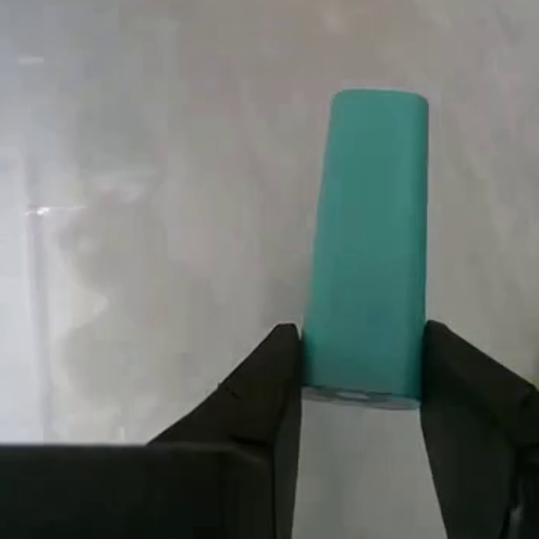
How far away does the teal block at pixel [365, 311] sit from the point where this was shot (centimeters)?
=> 9.1
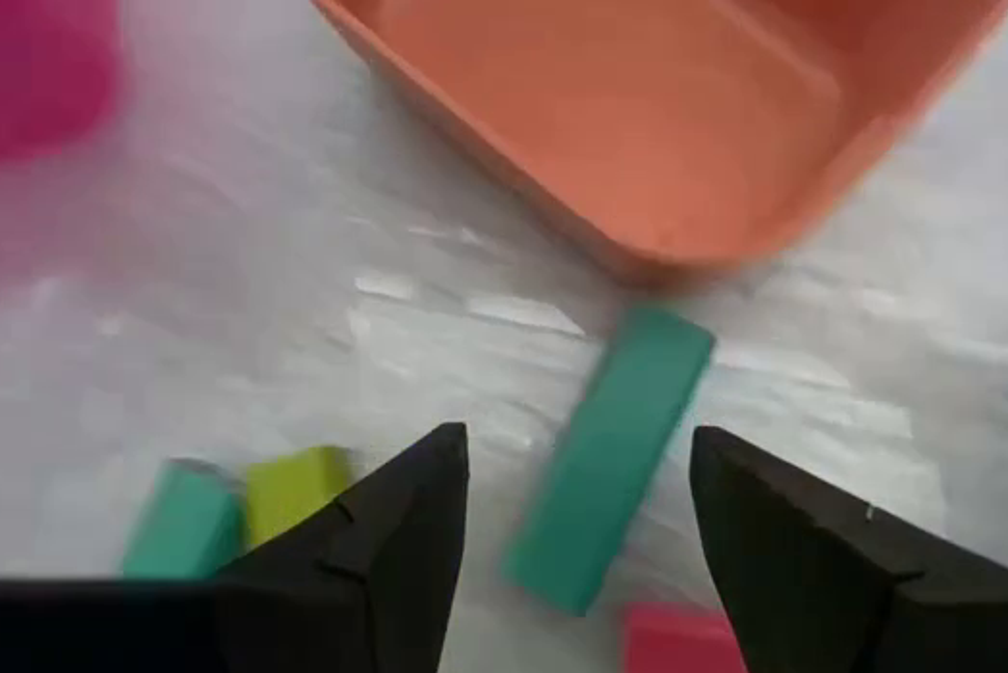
How far away does the teal block at pixel [636, 396] sit from the point where this was shot (centimeters)?
=> 15.9
